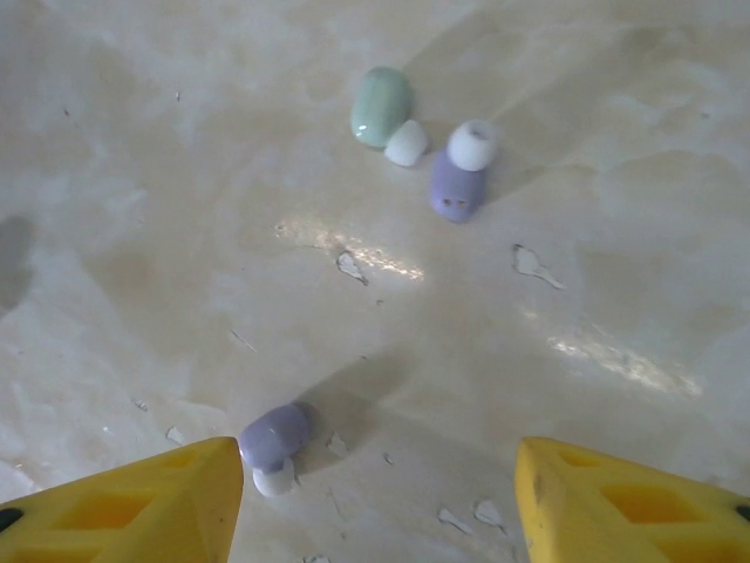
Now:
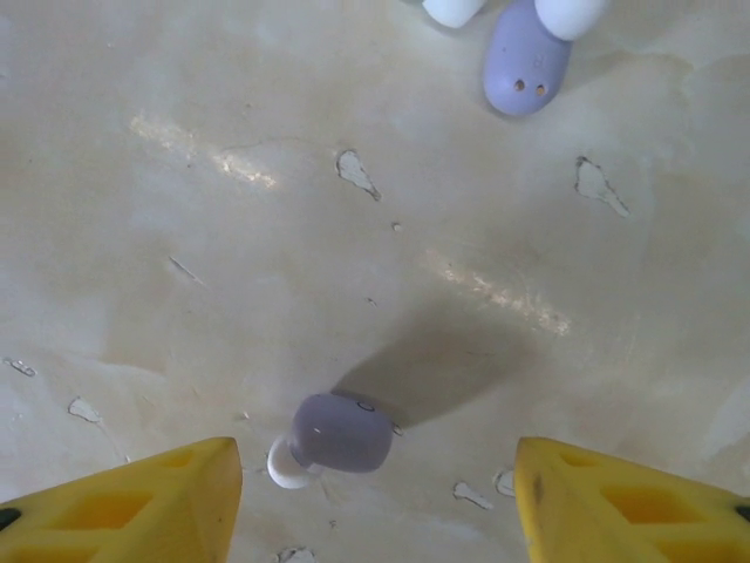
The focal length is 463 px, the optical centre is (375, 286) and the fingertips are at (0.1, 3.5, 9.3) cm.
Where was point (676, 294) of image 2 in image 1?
[615, 347]
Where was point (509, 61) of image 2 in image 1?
[436, 188]
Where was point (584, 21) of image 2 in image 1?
[482, 158]
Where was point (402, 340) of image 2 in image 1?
[389, 388]
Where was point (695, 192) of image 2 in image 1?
[617, 265]
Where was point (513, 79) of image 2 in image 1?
[441, 199]
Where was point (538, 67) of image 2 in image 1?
[457, 190]
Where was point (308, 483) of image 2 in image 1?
[324, 500]
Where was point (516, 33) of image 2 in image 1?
[441, 169]
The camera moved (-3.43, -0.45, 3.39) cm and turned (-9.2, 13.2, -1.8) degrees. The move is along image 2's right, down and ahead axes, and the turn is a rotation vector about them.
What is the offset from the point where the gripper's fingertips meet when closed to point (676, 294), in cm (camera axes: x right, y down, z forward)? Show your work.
Match in image 1: (615, 347)
Lens distortion: small
With the camera's turn undone = (615, 347) rotated by (9.2, -13.2, 1.8) degrees = (490, 275)
Disparity in x = 490 - 676 = -186 px
Pixels from centre = 490 - 375 = 115 px
Depth = (focal length × move right - pixels from centre × move ahead) / disparity = (463 × (-3.43) - 115 × 3.39) / (-186) = (-1588.09 - 389.85) / (-186) = -1977.94 / (-186) = 10.6 cm
Right of the camera = (x - centre x) × depth / focal length = (676 - 375) × 10.6 / 463 = 6.9 cm
Down from the camera = (y - centre y) × depth / focal length = (294 - 286) × 10.6 / 463 = 0.2 cm
From the fingertips = (right, down, depth) - fingertips = (6.9, 0.2, 10.6) - (0.1, 3.5, 9.3) = (6.8, -3.3, 1.3) cm
Between the fingers? no
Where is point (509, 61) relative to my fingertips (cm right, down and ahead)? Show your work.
Match in image 1: (436, 188)
Lens distortion: small
With the camera's turn undone = (436, 188) rotated by (9.2, -13.2, 1.8) degrees = (333, 108)
Disparity in x = 333 - 509 = -176 px
Pixels from centre = 333 - 375 = -42 px
Depth = (focal length × move right - pixels from centre × move ahead) / disparity = (463 × (-3.43) - (-42) × 3.39) / (-176) = (-1588.09 - (-142.38)) / (-176) = -1445.71 / (-176) = 8.2 cm
Right of the camera = (x - centre x) × depth / focal length = (509 - 375) × 8.2 / 463 = 2.4 cm
Down from the camera = (y - centre y) × depth / focal length = (61 - 286) × 8.2 / 463 = -4.0 cm
From the fingertips = (right, down, depth) - fingertips = (2.4, -4.0, 8.2) - (0.1, 3.5, 9.3) = (2.3, -7.5, -1.1) cm
Between the fingers? no
